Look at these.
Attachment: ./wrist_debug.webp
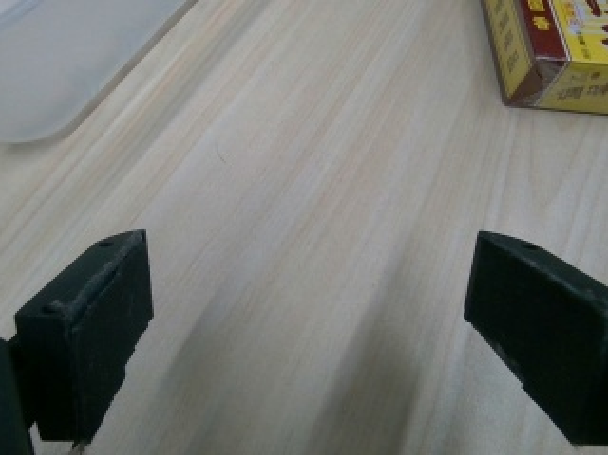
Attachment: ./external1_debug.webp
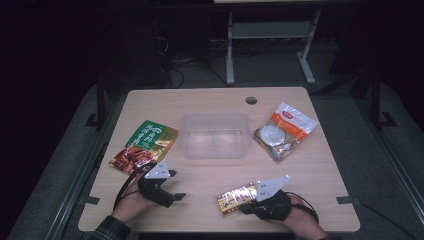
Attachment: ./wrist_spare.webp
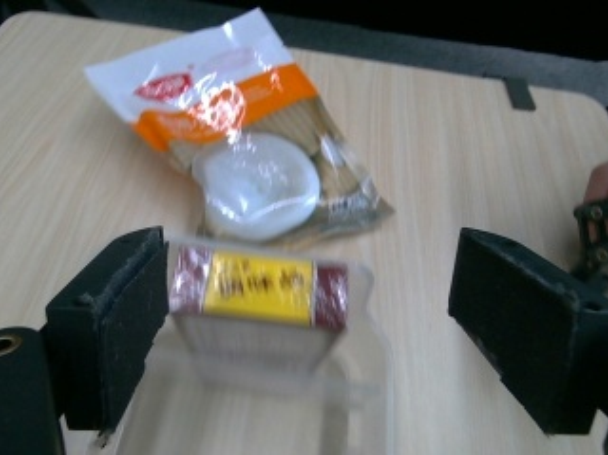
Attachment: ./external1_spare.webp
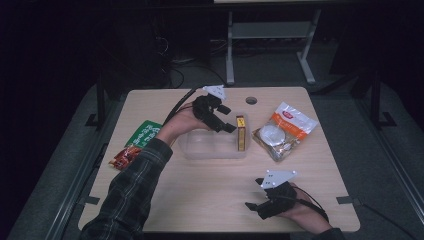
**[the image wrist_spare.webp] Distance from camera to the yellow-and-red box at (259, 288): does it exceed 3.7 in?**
Yes.

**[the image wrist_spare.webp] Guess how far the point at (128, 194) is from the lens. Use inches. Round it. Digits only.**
12

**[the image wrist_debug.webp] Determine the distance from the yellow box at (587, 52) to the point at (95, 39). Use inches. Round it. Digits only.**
7

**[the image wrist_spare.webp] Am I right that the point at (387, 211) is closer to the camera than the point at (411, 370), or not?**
No.

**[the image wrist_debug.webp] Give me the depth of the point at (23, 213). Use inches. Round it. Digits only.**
5

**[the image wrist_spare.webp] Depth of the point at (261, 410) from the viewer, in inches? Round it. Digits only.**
9

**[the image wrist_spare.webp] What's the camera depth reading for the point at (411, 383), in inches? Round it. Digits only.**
10

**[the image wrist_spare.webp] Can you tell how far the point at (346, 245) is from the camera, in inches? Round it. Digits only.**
12

